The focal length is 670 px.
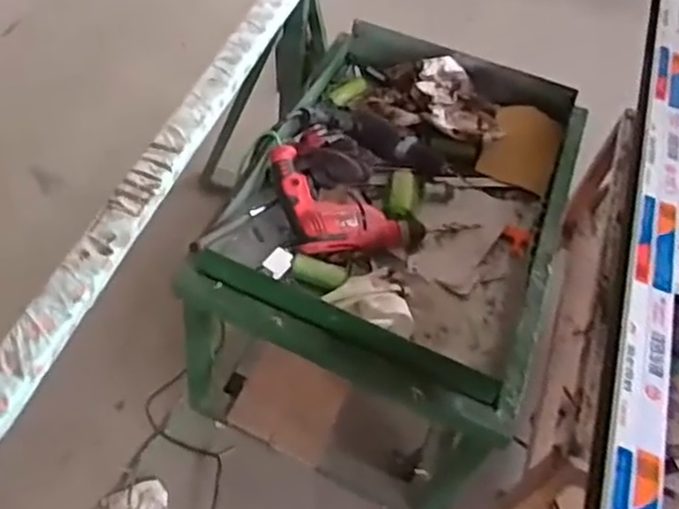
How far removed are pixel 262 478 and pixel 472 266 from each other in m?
0.73

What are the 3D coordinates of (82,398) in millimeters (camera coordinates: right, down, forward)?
(-638, 350, 1663)

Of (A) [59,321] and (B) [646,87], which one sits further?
(B) [646,87]

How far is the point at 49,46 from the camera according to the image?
2.48 metres

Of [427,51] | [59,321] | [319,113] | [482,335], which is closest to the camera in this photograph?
[59,321]

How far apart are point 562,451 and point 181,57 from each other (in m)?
1.98

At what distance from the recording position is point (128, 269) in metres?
1.82

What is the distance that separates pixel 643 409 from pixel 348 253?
0.48m

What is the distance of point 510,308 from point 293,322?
0.37 meters

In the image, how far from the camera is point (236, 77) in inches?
44.94

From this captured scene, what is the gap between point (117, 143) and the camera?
103.67 inches

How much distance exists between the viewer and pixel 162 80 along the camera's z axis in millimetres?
2566

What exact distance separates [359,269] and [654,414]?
0.47 m

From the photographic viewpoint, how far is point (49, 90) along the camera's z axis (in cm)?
255.4

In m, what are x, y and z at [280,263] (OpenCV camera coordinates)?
(-0.096, 0.010, 1.052)

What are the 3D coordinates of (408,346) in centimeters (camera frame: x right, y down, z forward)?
(9.0, 12.3, 99.8)

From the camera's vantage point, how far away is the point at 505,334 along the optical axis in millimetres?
1130

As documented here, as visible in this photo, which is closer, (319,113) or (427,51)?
(319,113)

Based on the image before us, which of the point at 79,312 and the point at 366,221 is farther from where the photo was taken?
the point at 366,221

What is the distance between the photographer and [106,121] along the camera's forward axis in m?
2.62

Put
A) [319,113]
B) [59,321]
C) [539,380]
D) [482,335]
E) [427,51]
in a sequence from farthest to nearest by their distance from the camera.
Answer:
1. [539,380]
2. [427,51]
3. [319,113]
4. [482,335]
5. [59,321]

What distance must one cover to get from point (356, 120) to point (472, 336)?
17.10 inches

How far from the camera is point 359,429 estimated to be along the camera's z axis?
5.315 feet
